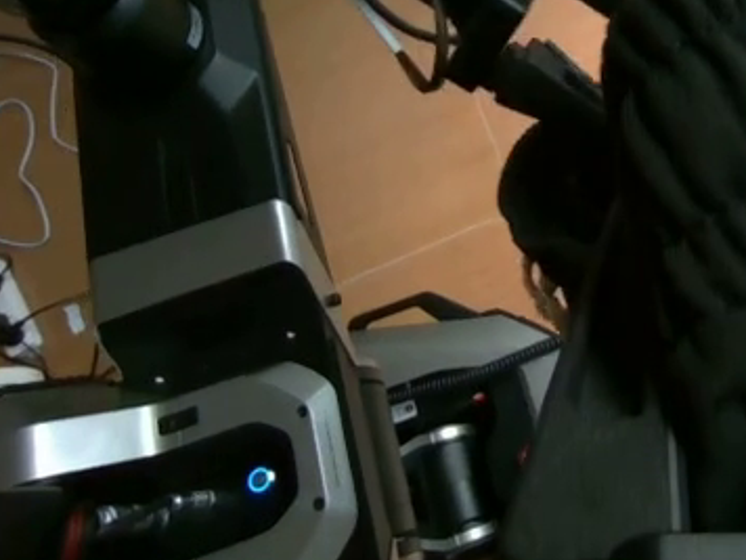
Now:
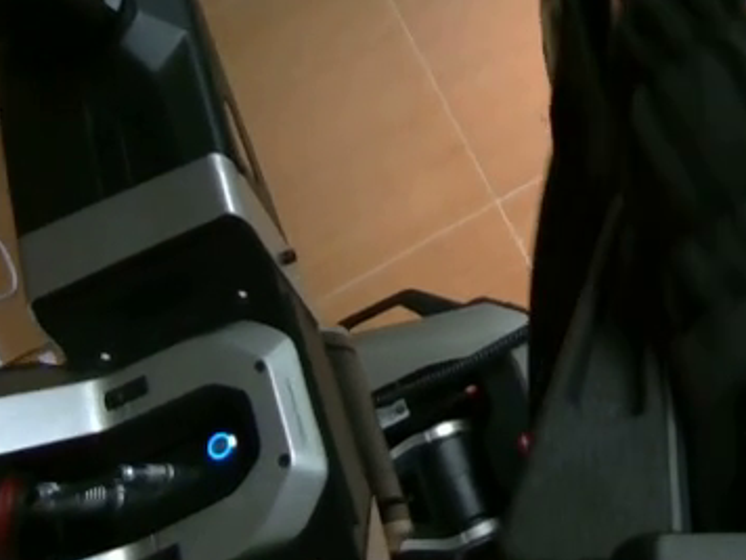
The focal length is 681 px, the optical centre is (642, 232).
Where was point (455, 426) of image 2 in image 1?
[460, 430]
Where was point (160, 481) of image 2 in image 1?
[203, 509]
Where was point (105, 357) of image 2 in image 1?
[160, 380]
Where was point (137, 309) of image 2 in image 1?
[192, 338]
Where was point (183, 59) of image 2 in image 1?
[254, 102]
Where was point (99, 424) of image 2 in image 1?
[152, 449]
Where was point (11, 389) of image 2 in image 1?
[74, 410]
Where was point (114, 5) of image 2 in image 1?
[194, 44]
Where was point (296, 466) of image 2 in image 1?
[329, 510]
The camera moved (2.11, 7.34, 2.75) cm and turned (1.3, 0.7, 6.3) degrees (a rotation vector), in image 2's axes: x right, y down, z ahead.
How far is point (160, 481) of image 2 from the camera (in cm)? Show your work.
Same point in image 1: (203, 509)
Lens distortion: too large to triangulate
Estimated depth: about 41.9 cm
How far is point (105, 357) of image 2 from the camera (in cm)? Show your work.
Same point in image 1: (160, 380)
Lens distortion: too large to triangulate
Estimated depth: about 45.5 cm
